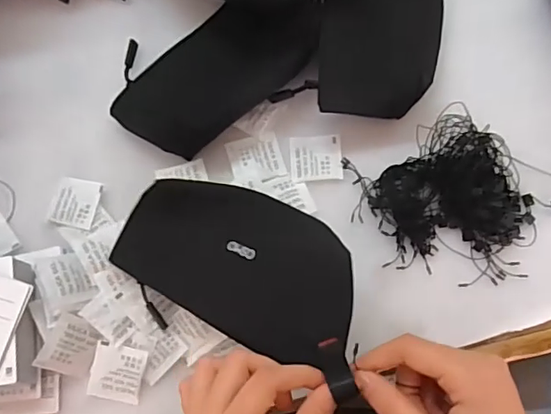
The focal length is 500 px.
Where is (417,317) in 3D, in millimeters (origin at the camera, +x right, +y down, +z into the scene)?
(112, 86, 377)

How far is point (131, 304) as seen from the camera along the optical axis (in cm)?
39.2

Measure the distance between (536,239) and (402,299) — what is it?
119 mm

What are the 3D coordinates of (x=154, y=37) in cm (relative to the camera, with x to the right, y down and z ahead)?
(-10.2, -14.5, 47.2)

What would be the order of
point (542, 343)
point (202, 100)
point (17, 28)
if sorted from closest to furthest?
point (542, 343), point (202, 100), point (17, 28)

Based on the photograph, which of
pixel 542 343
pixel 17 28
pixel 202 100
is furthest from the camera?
pixel 17 28

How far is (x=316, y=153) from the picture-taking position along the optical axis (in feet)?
1.385

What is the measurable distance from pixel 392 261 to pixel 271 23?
0.213 meters

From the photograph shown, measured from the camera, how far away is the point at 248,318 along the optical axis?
0.355m

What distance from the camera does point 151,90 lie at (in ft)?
1.460

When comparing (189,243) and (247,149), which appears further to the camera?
(247,149)

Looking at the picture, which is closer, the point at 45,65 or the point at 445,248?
the point at 445,248

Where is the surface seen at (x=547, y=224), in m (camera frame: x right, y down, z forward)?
(0.220, 0.015, 0.387)

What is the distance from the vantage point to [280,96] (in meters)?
0.428

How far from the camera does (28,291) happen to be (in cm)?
37.4

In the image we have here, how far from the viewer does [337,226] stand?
1.318 ft

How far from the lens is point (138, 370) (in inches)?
14.86

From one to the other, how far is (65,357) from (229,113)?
22.7 cm

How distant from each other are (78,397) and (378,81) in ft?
1.113

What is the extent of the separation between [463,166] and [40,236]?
0.341 m

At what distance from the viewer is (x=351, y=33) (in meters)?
0.409

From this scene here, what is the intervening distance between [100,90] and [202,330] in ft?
0.729

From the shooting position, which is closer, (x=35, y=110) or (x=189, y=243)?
(x=189, y=243)
